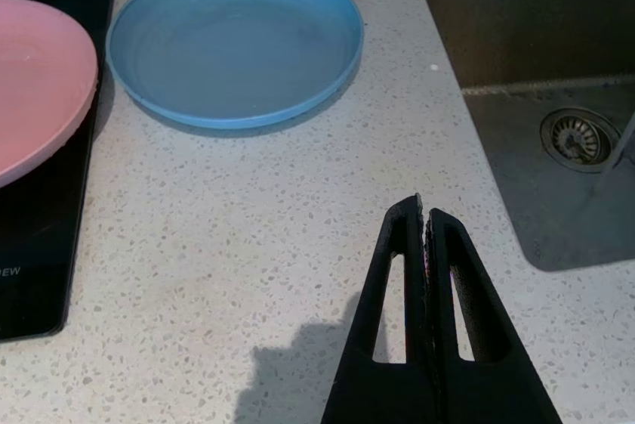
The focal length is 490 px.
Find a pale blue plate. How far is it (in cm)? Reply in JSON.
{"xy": [235, 39], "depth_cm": 40.7}
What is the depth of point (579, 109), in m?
0.703
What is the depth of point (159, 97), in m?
0.358
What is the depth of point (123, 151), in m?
0.337
